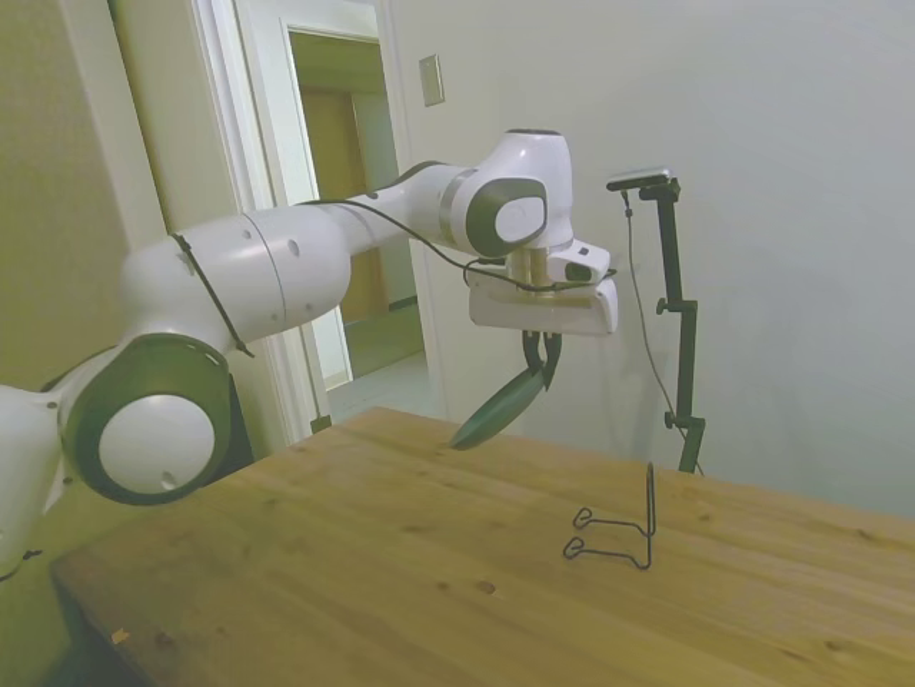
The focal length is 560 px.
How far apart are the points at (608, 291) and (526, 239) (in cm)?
13.3
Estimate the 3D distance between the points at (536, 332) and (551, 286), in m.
0.079
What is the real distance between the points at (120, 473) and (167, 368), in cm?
7.3
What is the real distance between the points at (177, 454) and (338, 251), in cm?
20.8
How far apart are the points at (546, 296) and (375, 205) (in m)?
0.246
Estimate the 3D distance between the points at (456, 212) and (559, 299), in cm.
19.7
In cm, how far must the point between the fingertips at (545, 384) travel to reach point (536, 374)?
2.6
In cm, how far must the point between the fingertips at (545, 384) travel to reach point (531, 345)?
7.0
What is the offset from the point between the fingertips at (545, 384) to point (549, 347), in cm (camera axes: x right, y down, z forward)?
-0.1, -5.4, -4.5
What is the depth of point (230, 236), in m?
0.444
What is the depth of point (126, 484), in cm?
36.8
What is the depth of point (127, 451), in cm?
36.1
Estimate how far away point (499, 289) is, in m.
0.746
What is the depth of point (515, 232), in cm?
60.5
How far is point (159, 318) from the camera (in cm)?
41.9
